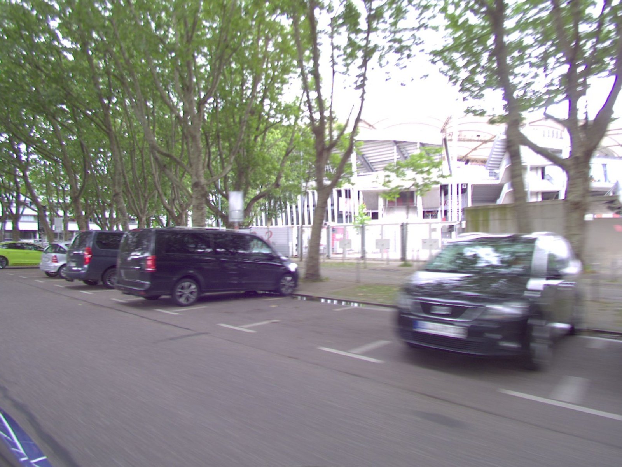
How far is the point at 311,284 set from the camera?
44.5ft

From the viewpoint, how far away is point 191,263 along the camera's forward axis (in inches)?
376

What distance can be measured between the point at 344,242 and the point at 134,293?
20.7 metres

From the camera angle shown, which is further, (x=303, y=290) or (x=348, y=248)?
(x=348, y=248)

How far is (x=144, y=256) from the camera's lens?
8766mm

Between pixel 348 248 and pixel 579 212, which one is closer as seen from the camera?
pixel 579 212

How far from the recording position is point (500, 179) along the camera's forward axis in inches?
2932

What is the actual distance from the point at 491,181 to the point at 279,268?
7417cm

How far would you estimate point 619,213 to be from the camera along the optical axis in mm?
23878

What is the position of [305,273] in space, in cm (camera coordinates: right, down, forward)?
(-19, 139, 1403)

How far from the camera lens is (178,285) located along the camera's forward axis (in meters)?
9.15

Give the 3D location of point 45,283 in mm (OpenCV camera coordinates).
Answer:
(-10170, 1872, 14953)

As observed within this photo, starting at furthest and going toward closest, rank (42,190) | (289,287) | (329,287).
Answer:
(42,190)
(329,287)
(289,287)

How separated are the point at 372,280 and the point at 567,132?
906cm

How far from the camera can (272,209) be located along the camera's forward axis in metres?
79.2

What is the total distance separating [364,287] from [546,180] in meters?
74.7

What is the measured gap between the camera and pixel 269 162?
25208 mm

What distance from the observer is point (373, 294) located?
11.7m

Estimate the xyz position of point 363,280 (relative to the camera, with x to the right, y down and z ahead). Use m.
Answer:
(2.01, 1.74, 14.79)

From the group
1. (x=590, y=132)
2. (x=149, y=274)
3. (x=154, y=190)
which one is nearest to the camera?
(x=149, y=274)

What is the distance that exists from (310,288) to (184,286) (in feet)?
15.2

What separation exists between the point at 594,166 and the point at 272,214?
218 feet

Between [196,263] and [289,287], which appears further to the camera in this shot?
[289,287]
